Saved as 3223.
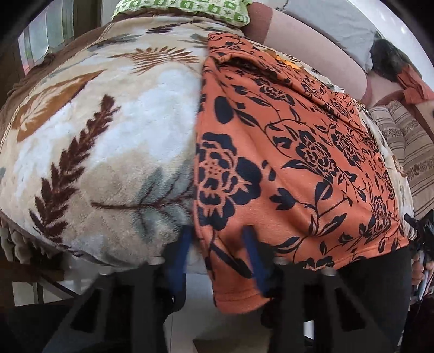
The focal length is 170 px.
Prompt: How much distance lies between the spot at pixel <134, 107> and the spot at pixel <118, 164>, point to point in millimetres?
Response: Somewhere around 66 mm.

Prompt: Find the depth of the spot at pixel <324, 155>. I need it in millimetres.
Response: Its depth is about 173 mm.

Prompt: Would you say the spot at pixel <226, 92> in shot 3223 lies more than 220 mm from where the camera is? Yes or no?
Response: no

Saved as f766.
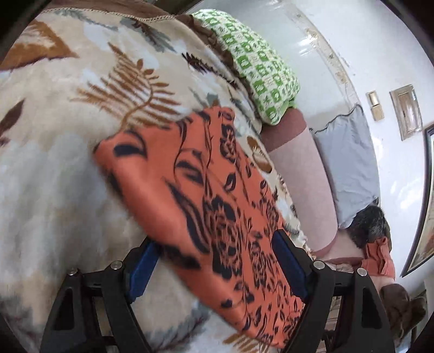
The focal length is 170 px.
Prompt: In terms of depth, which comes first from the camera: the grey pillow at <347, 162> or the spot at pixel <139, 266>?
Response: The spot at pixel <139, 266>, it seems.

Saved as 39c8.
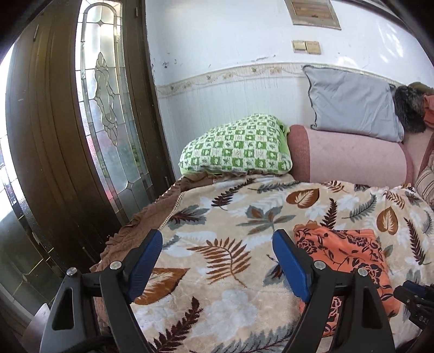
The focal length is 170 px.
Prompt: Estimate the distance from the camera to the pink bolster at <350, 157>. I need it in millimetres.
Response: 574 mm, roughly.

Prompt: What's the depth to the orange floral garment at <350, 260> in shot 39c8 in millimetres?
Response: About 239 mm from the camera.

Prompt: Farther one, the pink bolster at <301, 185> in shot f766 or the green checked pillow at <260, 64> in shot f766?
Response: The pink bolster sits farther back.

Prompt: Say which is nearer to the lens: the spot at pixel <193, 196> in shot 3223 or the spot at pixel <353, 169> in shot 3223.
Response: Closer: the spot at pixel <193, 196> in shot 3223

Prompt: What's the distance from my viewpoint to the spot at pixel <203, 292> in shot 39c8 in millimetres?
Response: It's roughly 292 mm from the lens.

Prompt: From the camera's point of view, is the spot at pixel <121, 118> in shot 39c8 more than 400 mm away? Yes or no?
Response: yes

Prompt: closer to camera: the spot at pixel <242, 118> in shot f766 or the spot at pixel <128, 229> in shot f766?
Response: the spot at pixel <128, 229> in shot f766

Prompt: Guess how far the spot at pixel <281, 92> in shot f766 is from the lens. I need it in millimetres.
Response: Approximately 447 mm.

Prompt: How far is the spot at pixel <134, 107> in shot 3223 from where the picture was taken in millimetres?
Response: Around 139 mm.

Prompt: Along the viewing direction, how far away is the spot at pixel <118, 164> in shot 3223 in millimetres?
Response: The depth is 117 mm.

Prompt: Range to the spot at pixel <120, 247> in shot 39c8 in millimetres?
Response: Close to 417 mm.

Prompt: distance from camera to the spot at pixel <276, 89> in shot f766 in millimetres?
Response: 441 mm.

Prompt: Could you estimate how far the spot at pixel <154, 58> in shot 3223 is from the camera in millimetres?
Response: 193 mm, roughly.

